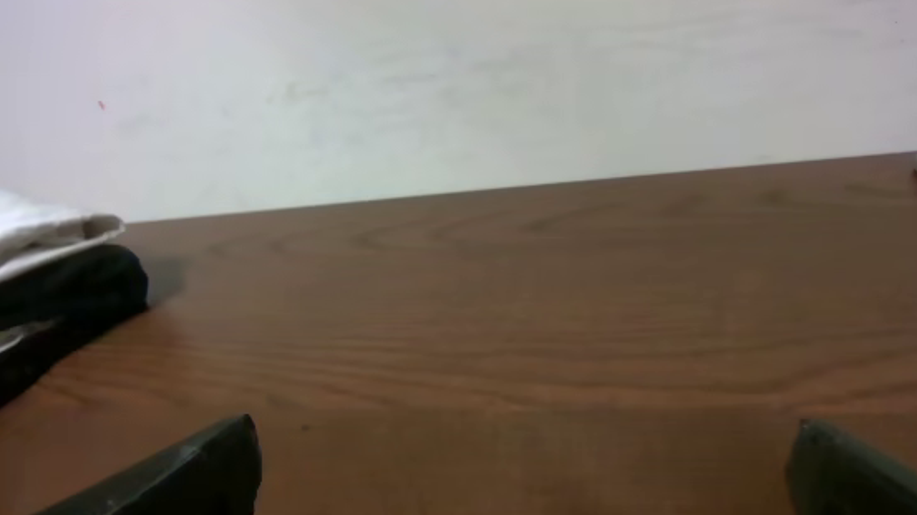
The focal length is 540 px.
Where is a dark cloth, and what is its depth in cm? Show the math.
Position in the image: (83, 292)
Edge pixels: (27, 273), (77, 347)
Span in the image = √((77 − 27)² + (347 − 273)²) = 89 px
True span ≈ 7.7 cm
Distance from the camera = focal length × true span / span in the image = 540 × 7.7 / 89 = 46.7 cm
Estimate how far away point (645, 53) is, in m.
0.535
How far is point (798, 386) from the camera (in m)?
0.309
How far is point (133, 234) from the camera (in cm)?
72.8
